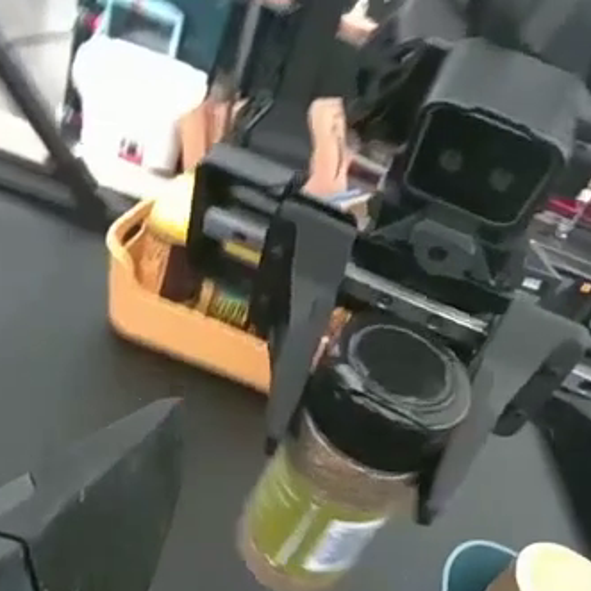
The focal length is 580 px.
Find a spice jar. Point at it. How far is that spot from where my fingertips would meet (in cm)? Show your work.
Where the fingertips would meet: pixel (372, 421), depth ≈ 10.9 cm
Spice jar: pixel (390, 386), depth ≈ 15.4 cm
Ahead = object depth − fingertip depth = 15.4 − 10.9 = 4.5 cm
Right of the fingertips ≈ 0.9 cm
Down from the fingertips ≈ -0.2 cm
Straight-line distance = √(ahead² + right² + down²) = √(4.5² + 0.9² + (-0.2)²) = 4.6 cm
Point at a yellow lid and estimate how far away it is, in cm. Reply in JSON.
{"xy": [568, 590], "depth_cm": 25.3}
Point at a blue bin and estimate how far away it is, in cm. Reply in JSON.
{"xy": [481, 559], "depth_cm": 30.1}
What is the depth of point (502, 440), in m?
0.535
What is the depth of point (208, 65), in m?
2.552
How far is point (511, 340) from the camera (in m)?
0.188
